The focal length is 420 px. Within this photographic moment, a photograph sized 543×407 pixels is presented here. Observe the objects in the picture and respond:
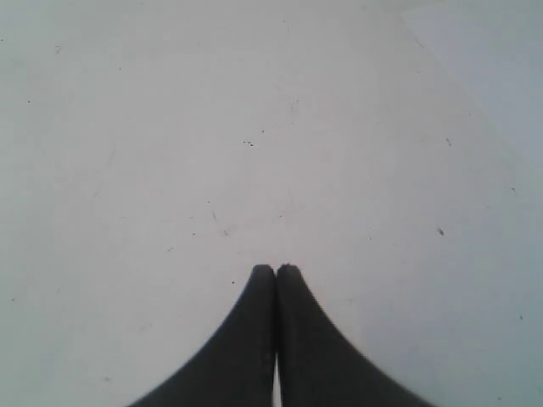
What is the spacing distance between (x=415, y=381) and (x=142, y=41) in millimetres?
353

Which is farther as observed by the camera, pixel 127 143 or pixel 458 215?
pixel 127 143

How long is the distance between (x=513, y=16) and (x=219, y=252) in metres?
0.335

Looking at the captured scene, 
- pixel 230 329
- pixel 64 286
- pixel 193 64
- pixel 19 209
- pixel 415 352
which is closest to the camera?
pixel 230 329

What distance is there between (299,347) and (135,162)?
0.230 meters

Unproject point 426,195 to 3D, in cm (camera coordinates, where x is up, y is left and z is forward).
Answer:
(-0.6, -8.8, 23.8)

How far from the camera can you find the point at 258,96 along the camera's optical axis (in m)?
0.320

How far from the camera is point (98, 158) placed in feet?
0.939

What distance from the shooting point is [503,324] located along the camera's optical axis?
0.184 m

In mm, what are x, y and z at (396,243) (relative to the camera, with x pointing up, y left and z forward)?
(-31, -65, 218)

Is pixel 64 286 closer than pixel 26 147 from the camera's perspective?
Yes

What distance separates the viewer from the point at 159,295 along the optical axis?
21.1 centimetres

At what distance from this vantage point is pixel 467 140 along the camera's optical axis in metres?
0.266

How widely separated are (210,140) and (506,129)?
193 millimetres

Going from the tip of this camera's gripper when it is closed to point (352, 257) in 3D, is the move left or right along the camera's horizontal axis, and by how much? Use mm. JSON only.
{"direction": "right", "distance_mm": 40}

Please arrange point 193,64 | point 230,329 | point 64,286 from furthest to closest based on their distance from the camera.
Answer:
point 193,64, point 64,286, point 230,329

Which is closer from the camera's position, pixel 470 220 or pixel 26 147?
pixel 470 220

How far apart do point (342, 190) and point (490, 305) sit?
95mm

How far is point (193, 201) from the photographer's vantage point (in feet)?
0.828

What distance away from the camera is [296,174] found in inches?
10.21

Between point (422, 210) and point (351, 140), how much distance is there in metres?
0.069

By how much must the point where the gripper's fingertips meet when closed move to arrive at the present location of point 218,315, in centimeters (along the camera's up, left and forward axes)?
(-3.2, 2.7, 8.2)

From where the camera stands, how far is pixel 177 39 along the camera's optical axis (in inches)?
15.36

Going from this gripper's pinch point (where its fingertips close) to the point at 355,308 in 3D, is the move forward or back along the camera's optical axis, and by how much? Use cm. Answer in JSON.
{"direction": "forward", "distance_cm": 7.7}

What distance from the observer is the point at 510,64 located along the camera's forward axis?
1.045ft

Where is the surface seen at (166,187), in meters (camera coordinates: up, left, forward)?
(-0.002, 0.065, 0.262)

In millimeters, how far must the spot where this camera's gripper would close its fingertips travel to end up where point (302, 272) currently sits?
94
